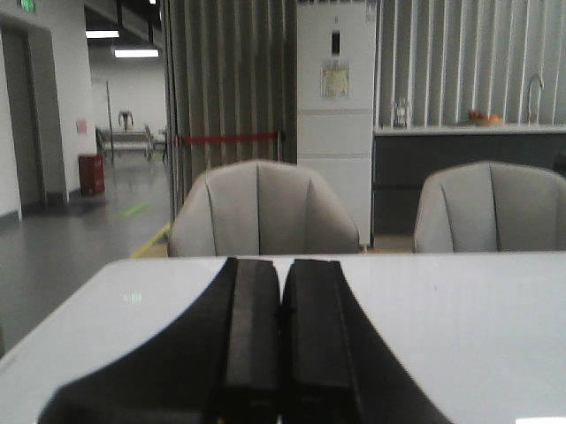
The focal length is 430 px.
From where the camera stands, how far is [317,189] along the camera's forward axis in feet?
3.80

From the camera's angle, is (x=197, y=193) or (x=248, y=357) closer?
(x=248, y=357)

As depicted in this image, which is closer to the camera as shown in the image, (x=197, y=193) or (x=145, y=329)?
(x=145, y=329)

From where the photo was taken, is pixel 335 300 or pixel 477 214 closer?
pixel 335 300

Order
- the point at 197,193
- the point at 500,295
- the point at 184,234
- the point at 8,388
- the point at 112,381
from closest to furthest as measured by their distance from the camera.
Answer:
the point at 112,381, the point at 8,388, the point at 500,295, the point at 184,234, the point at 197,193

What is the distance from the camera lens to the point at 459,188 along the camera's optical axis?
109.6 centimetres

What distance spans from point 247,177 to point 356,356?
1.12m

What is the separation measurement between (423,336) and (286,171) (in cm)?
68.9

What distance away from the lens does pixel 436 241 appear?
1.02m

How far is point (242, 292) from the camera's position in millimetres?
98

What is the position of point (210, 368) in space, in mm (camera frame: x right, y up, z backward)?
(-12, -29, -71)

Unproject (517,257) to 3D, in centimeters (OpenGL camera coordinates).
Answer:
(47.6, -13.3, -89.0)

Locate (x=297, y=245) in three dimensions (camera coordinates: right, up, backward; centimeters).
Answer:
(3.7, -14.0, -115.0)

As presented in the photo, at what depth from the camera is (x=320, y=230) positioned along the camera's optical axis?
1.12 m

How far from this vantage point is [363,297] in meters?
0.70

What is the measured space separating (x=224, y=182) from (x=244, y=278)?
1066mm

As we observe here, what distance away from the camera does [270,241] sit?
3.843 feet

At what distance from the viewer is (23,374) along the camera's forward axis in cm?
50.2

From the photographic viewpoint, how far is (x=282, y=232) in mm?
1164

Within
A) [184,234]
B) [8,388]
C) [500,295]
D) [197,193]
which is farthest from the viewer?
[197,193]

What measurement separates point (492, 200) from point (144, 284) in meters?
0.85

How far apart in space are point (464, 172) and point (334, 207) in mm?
342

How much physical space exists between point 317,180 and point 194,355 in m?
1.11
